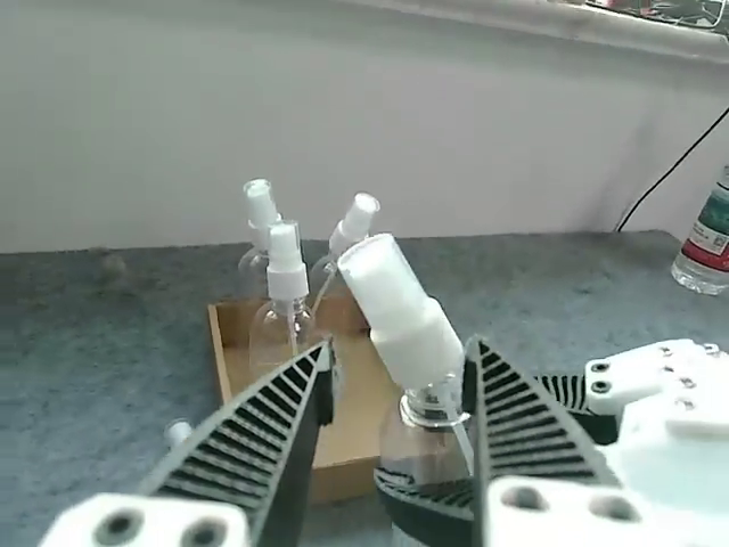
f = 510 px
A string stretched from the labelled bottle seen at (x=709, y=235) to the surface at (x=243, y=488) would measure 0.66 metres.
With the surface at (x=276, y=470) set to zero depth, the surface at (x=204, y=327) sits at 0.33 metres.
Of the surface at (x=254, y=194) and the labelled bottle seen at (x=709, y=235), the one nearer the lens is the surface at (x=254, y=194).
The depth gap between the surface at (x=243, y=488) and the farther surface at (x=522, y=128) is 0.49 metres.
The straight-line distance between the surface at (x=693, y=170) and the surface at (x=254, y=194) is 0.65 metres.
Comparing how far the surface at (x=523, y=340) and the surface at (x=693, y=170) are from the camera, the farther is the surface at (x=693, y=170).
